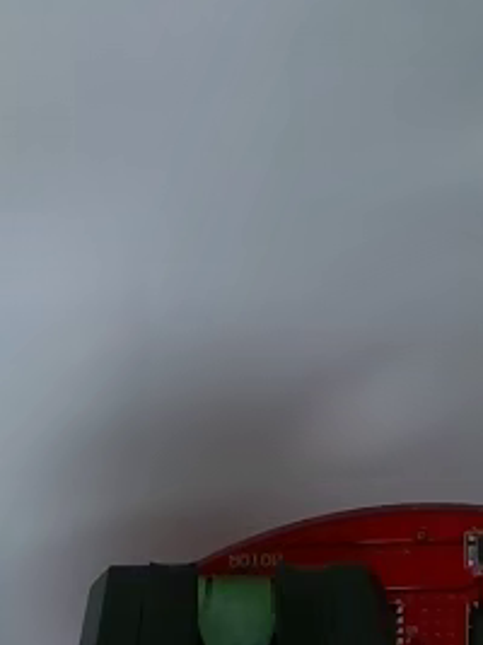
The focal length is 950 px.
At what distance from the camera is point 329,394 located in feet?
0.46

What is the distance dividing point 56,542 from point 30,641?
0.054ft

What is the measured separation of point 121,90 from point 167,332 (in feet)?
0.11

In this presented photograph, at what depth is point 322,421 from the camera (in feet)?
0.46

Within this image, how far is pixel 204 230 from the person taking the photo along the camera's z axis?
0.13m

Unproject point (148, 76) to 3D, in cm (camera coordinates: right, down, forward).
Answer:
(-1.2, -3.2, 11.9)

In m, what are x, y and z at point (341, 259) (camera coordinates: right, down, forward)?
(0.014, -0.009, 0.132)

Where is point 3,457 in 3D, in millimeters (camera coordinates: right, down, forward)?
(-33, 18, 135)

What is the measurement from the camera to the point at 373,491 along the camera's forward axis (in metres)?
0.15

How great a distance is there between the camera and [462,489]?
0.490 feet

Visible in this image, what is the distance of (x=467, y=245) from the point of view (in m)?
0.13

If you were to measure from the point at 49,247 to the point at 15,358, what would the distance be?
0.053 feet

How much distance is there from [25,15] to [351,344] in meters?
0.06

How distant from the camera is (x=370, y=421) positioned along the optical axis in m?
0.14

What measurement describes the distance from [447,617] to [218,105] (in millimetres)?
69

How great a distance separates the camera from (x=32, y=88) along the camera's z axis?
0.384ft

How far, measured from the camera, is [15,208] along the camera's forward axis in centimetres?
12.2
